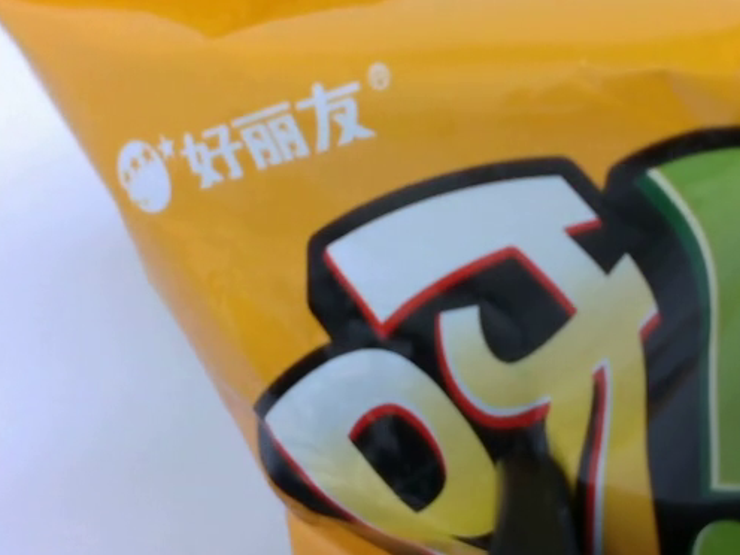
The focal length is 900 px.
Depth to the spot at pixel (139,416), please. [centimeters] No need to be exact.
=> 32 centimeters
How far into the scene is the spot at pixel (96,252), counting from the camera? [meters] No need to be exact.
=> 0.29 meters
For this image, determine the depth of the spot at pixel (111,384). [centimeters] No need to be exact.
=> 31 centimeters
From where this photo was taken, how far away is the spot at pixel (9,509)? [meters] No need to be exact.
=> 0.34 meters
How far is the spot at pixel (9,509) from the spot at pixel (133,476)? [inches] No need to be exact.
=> 2 inches
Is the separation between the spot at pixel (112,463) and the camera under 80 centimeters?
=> yes
